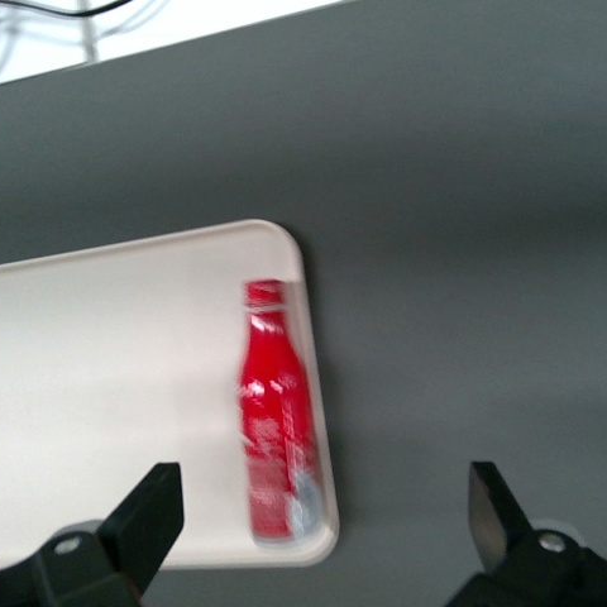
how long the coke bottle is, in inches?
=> 7.5
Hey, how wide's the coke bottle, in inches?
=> 2.0
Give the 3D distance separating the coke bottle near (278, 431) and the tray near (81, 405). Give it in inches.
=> 7.6
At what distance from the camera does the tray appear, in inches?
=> 16.4
